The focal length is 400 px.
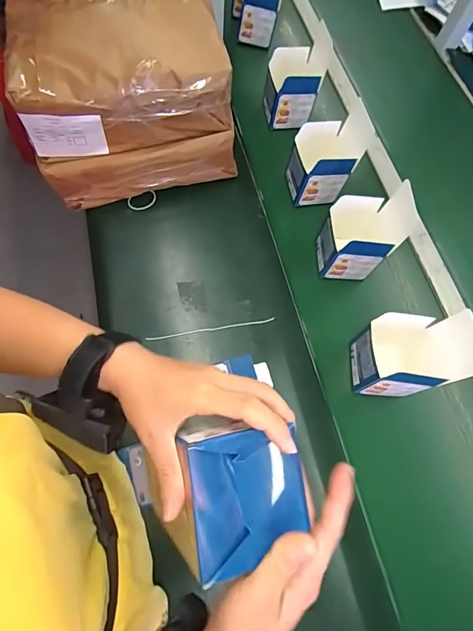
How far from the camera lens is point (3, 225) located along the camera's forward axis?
2003mm

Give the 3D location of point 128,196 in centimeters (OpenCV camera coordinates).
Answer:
(-19.1, -21.1, 68.0)

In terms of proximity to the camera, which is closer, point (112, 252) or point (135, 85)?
point (135, 85)

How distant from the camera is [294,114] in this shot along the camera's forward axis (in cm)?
74.6

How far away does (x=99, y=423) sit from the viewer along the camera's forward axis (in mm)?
316

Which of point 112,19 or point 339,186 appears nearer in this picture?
point 112,19

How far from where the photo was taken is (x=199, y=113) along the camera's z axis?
0.579 meters

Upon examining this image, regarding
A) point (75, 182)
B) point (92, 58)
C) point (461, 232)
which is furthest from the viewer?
point (461, 232)

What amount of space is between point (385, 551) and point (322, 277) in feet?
1.378

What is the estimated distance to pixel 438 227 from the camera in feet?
3.838

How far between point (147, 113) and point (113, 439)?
1.515 ft

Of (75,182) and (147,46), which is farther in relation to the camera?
(75,182)

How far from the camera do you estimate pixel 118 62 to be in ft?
1.734

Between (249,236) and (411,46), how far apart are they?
756mm

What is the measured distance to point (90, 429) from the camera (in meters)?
0.316

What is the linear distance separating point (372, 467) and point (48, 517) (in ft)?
1.762

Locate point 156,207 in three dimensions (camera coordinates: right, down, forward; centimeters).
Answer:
(-15.1, -20.5, 72.8)

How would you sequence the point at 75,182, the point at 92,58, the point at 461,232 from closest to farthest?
1. the point at 92,58
2. the point at 75,182
3. the point at 461,232

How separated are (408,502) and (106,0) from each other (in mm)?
867

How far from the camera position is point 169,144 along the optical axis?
0.628 metres

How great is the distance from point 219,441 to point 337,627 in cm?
42.5

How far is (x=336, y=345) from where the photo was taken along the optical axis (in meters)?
0.693

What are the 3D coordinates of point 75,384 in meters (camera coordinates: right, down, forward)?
(-0.122, 0.050, 0.308)
